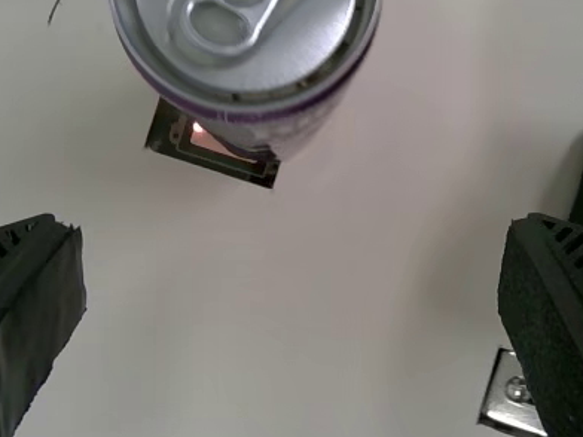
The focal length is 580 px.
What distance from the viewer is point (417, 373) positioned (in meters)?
0.274

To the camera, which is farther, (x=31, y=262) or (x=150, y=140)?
(x=150, y=140)

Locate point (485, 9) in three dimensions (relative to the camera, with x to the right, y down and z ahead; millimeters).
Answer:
(93, -100, 265)

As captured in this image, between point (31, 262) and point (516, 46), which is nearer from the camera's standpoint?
point (31, 262)

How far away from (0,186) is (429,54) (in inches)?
8.01

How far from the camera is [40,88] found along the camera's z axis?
0.263 metres

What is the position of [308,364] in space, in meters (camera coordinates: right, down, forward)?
(0.008, 0.067, 0.272)

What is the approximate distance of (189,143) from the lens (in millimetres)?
266

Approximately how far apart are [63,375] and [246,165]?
0.124 metres

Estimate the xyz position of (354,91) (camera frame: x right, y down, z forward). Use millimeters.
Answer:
(30, -59, 266)

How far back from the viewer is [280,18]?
116 millimetres

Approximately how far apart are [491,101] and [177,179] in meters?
0.151

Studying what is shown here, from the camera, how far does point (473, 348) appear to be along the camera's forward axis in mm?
274

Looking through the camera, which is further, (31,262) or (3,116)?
(3,116)

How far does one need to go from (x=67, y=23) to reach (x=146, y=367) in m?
0.159

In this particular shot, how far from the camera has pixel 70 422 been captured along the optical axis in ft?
0.889

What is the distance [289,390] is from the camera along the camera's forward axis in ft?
0.895

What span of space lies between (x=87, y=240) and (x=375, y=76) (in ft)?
0.494

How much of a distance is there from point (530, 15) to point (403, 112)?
0.079 m

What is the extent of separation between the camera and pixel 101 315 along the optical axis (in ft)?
0.882

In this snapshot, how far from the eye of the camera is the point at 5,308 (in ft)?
0.300
